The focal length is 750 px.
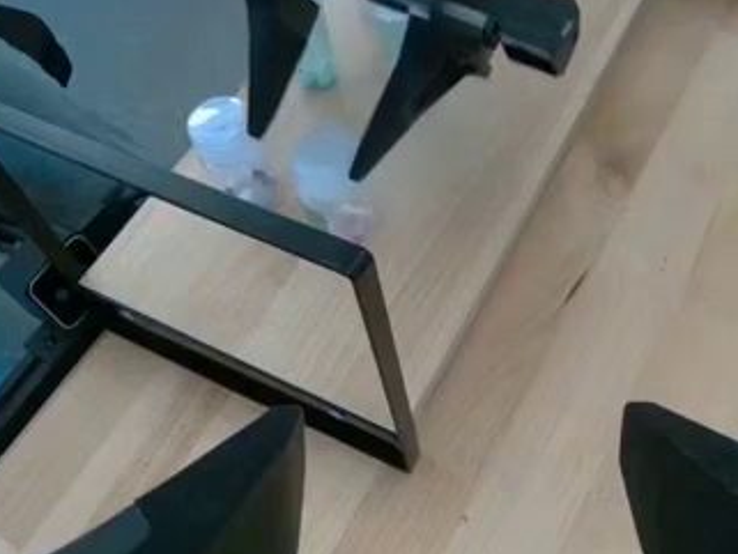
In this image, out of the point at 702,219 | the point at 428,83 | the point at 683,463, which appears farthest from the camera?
the point at 702,219

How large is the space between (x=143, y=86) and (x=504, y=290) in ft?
5.662

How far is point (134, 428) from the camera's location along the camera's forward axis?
0.408 metres

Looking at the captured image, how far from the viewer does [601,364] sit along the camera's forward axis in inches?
14.89

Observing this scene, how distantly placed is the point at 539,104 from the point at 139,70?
175.1cm

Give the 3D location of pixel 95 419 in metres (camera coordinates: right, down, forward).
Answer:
(-0.152, 0.080, 0.415)

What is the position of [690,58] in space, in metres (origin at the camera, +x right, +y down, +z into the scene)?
(0.217, -0.147, 0.487)

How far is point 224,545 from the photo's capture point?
0.224 feet

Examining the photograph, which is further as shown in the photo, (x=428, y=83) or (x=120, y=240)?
(x=120, y=240)

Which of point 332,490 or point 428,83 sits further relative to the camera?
point 332,490

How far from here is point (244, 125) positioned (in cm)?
37.5

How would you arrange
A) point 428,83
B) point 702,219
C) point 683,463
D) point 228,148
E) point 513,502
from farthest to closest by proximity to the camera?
point 702,219 → point 228,148 → point 513,502 → point 428,83 → point 683,463

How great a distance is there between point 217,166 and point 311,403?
0.129 m

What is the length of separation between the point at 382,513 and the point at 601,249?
7.61 inches

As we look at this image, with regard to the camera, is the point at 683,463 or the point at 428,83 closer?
the point at 683,463

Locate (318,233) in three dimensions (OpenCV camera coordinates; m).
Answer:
(-0.015, -0.013, 0.230)

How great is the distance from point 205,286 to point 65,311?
90mm

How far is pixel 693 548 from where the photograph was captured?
0.085 metres

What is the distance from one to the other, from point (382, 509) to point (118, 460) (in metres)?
0.148

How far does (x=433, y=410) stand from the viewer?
0.381m

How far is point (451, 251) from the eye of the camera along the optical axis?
380 mm

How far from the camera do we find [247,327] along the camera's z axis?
0.376 metres

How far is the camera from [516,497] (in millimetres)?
348
